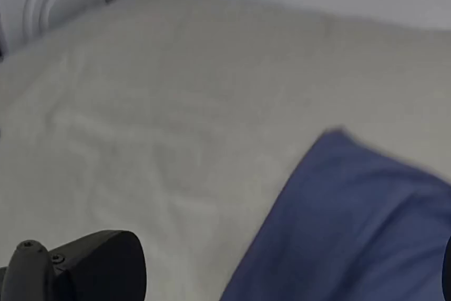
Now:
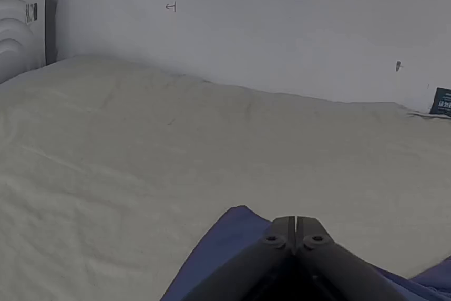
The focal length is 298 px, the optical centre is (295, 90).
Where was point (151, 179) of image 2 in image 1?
[235, 103]
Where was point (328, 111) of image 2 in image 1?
[408, 36]
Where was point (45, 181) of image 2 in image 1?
[118, 114]
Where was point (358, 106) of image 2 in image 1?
[437, 32]
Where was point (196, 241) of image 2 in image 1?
[291, 168]
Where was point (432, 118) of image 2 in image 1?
out of view
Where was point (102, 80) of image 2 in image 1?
[169, 10]
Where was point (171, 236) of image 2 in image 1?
[263, 162]
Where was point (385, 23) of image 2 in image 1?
out of view
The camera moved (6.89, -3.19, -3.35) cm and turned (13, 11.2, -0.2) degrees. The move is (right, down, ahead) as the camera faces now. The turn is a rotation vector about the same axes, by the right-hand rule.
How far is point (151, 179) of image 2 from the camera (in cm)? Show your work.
Same point in image 1: (235, 103)
Lens distortion: too large to triangulate
Estimated depth ~ 51.1 cm
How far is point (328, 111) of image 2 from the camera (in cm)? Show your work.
Same point in image 1: (408, 36)
Lens distortion: too large to triangulate
Estimated depth ~ 105.9 cm
